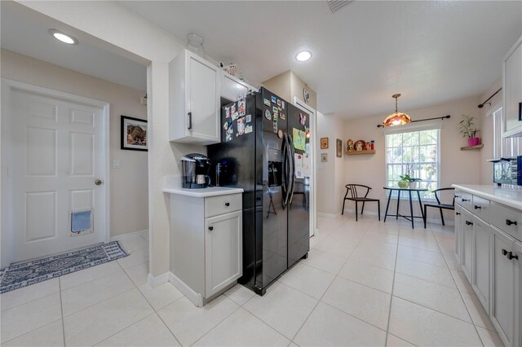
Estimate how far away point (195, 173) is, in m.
1.80
